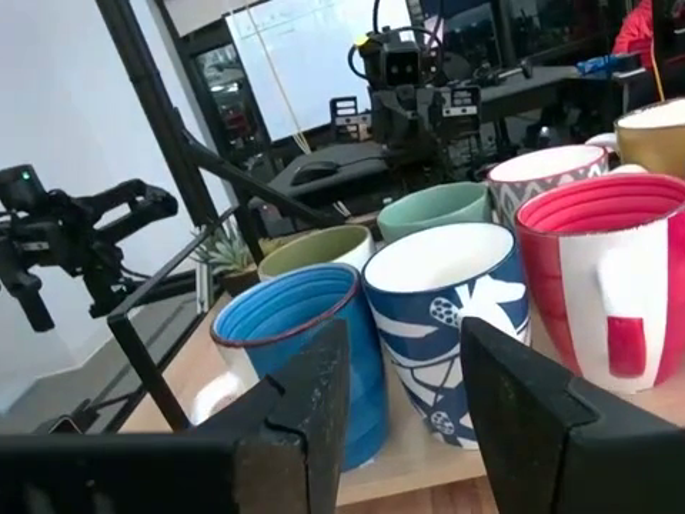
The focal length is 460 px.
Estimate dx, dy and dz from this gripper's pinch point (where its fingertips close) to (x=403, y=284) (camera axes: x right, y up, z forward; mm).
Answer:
(18, 3, 151)

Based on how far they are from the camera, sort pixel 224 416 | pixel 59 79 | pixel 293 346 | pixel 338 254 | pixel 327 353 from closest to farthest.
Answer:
1. pixel 224 416
2. pixel 327 353
3. pixel 293 346
4. pixel 338 254
5. pixel 59 79

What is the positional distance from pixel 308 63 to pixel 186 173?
2338 mm

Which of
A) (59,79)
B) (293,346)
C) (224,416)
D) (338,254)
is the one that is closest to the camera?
(224,416)

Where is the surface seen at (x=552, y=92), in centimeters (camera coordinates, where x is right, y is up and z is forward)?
(43.5, 34.0, 93.5)

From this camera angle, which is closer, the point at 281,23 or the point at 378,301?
the point at 378,301

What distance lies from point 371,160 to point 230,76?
230.5 centimetres

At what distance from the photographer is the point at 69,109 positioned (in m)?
2.46

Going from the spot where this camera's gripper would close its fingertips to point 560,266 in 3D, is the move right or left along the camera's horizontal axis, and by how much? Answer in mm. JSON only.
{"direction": "right", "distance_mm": 91}

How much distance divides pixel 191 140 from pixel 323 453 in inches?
29.67

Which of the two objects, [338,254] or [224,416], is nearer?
[224,416]

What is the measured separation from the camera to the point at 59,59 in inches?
94.84

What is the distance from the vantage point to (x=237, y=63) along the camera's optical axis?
298.4cm

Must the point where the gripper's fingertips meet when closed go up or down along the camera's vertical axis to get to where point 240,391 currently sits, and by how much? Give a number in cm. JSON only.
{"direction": "down", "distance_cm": 4.9}

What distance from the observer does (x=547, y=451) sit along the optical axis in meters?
0.07

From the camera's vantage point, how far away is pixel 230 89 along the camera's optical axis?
3.05 m

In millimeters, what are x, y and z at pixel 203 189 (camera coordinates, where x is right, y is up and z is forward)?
(-219, 107, 748)

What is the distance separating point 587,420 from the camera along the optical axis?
0.198 ft

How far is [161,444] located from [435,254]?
244 millimetres

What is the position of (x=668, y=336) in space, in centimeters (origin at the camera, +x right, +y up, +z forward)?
(16.3, -3.9, 22.2)

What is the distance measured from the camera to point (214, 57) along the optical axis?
3002mm

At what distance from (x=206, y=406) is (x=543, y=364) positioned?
0.642 feet

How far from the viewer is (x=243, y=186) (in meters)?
0.78

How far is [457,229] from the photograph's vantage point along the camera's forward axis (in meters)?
0.27

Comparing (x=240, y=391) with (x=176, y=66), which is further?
(x=176, y=66)

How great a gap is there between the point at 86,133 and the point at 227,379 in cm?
271.1

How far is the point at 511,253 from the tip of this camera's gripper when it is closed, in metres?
0.13
